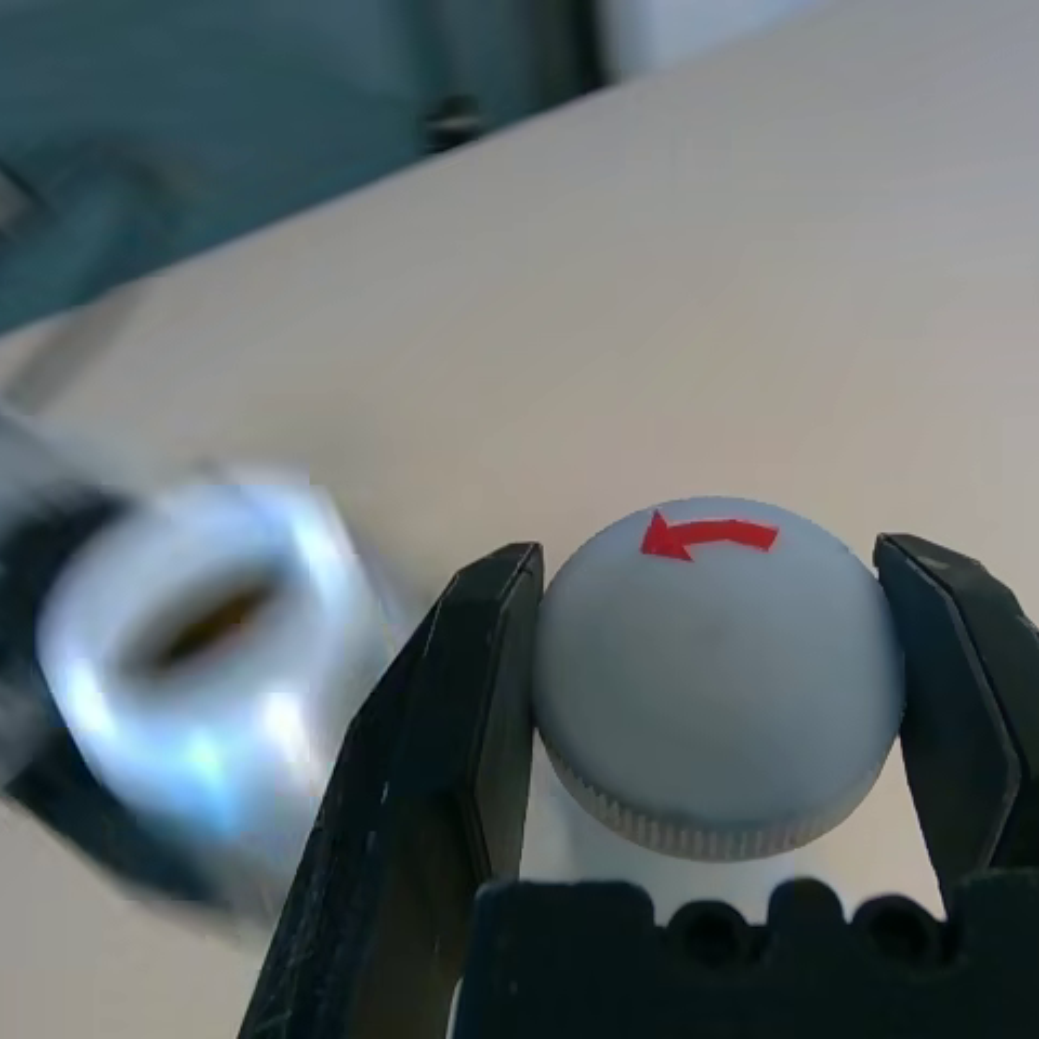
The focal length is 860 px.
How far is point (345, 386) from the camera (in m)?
0.523
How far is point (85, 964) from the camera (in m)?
0.283
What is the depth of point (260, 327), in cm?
59.5
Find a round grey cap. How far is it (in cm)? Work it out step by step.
Position in the image: (715, 669)
Opposite edges: (535, 680), (903, 680)
Span in the image = 903 - 535 = 368 px
Real span: about 4.8 cm
Distance = focal length * real span / span in the image = 860 * 4.8 / 368 = 11.2 cm
